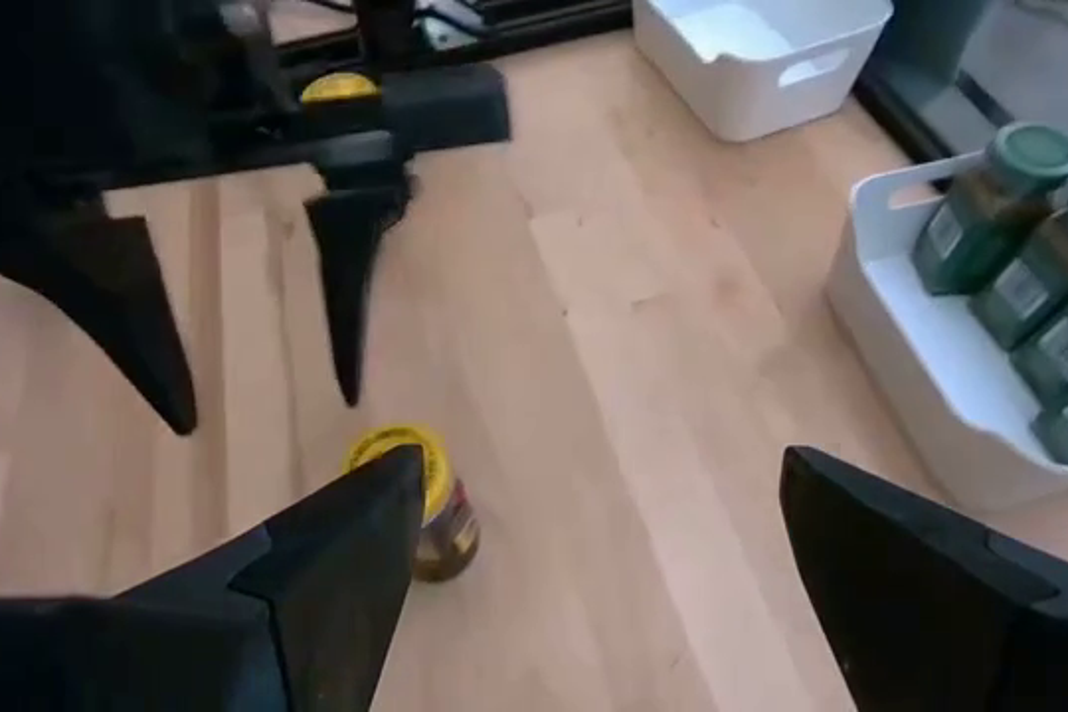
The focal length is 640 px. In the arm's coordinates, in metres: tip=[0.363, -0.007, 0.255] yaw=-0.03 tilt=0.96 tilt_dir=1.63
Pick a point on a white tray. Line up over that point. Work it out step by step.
White tray: pixel (978, 438)
Going straight down, the gripper lands at: (625, 679)
Error right in the image ≈ 0.182 m
Error up in the image ≈ 0.101 m
Image right, in the arm's axes = (cos(yaw), sin(yaw)) = (cos(-0.03), sin(-0.03)) = (1.000, -0.030)
Image up, in the arm's axes = (-sin(yaw), cos(yaw)) = (0.030, 1.000)
Move = error right * image right + error up * image up = 0.182 * (1.000, -0.030) + 0.101 * (0.030, 1.000) = (0.185, 0.096) m
Goal = tip + move = (0.363, -0.007) + (0.185, 0.096) = (0.548, 0.089) m
Distance to move = sqrt(0.185^2 + 0.096^2) = 0.208 m
Lined up already (within 0.02 m)? 0.208 >= 0.02, so no
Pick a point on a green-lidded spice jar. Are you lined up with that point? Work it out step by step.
Green-lidded spice jar: pixel (995, 206)
Going straight down, the gripper lands at: (625, 679)
Error right in the image ≈ 0.226 m
Error up in the image ≈ 0.230 m
Image right, in the arm's axes = (cos(yaw), sin(yaw)) = (cos(-0.03), sin(-0.03)) = (1.000, -0.030)
Image up, in the arm's axes = (-sin(yaw), cos(yaw)) = (0.030, 1.000)
Move = error right * image right + error up * image up = 0.226 * (1.000, -0.030) + 0.230 * (0.030, 1.000) = (0.233, 0.223) m
Goal = tip + move = (0.363, -0.007) + (0.233, 0.223) = (0.596, 0.216) m
Distance to move = sqrt(0.233^2 + 0.223^2) = 0.323 m
Lined up (within 0.02 m)? 0.323 >= 0.02, so no
